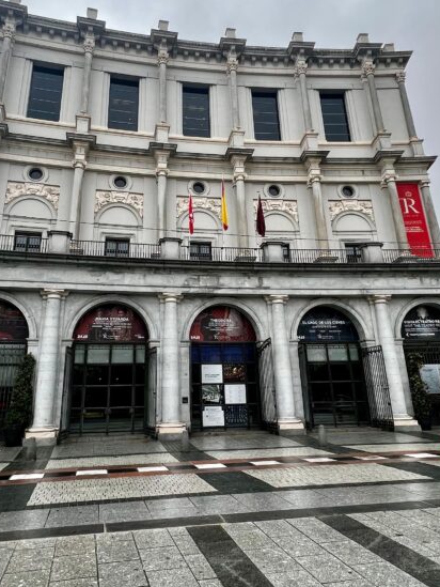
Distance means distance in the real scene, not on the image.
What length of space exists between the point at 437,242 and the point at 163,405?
19.4 metres

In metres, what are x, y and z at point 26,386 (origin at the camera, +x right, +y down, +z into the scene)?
(-7.40, 3.38, 16.71)

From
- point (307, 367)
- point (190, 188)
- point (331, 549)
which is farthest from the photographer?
point (190, 188)

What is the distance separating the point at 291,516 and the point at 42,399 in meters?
12.0

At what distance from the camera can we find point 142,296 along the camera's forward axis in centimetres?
1923

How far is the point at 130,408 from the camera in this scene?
19.5m

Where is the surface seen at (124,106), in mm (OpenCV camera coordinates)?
(-6206, -12177, 26469)

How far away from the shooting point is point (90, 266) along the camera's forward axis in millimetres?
18385

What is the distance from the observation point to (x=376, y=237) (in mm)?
26877

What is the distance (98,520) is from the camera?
25.7ft

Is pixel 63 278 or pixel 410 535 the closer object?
pixel 410 535

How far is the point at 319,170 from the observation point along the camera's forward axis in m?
27.1

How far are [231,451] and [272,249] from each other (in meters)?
9.67

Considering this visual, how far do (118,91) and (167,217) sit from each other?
31.2 feet

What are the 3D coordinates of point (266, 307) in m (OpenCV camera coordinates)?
(2.08, 0.46, 20.59)

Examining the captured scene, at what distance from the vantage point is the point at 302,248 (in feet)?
83.6

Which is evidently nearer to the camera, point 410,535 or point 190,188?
point 410,535

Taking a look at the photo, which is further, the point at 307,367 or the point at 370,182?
the point at 370,182

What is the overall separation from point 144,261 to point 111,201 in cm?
755

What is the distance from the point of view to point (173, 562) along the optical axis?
6.00 m

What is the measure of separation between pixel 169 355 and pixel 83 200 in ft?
36.0

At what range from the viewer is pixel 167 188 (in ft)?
83.5

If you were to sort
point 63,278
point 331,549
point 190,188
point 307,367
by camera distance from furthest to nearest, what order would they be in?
point 190,188, point 307,367, point 63,278, point 331,549
